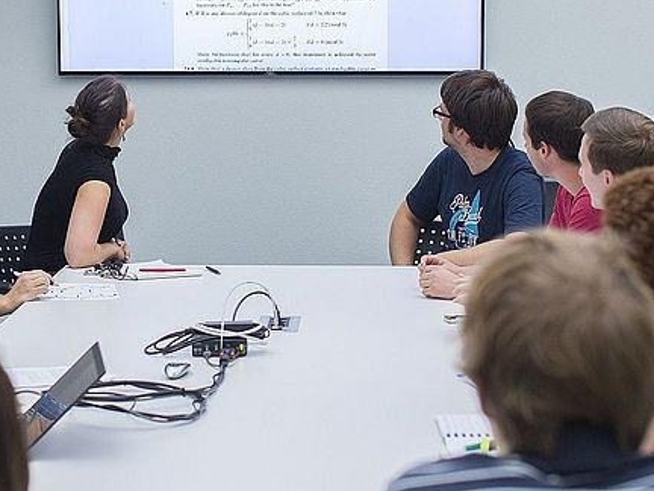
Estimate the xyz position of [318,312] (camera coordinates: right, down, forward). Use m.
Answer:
(-0.02, 0.17, 3.85)

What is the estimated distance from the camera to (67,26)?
596 centimetres

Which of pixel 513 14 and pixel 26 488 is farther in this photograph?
pixel 513 14

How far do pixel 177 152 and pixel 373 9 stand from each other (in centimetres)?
97

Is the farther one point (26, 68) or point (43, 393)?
point (26, 68)

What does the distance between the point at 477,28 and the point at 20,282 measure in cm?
262

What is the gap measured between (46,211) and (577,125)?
1718 millimetres

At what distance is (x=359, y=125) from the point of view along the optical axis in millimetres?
6090

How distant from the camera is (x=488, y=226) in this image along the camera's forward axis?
4689 mm

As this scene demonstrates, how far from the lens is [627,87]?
242 inches

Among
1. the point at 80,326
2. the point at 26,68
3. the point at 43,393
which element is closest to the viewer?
the point at 43,393

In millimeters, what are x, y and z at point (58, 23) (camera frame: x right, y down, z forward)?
(-1070, -884, 5966)

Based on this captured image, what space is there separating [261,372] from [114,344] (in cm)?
43

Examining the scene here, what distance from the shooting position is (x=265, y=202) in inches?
243

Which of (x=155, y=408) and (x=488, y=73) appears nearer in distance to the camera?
(x=155, y=408)

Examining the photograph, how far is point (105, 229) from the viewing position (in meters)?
4.72

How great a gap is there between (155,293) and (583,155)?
124 centimetres

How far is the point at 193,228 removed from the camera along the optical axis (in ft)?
20.2

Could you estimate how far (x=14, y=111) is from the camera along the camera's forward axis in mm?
6053

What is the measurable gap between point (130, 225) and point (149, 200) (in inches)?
5.0

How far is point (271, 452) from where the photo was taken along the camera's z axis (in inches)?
101

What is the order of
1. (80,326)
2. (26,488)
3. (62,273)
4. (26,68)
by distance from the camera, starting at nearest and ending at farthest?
1. (26,488)
2. (80,326)
3. (62,273)
4. (26,68)

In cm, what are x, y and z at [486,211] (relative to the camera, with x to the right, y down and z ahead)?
(50, -11, 471)
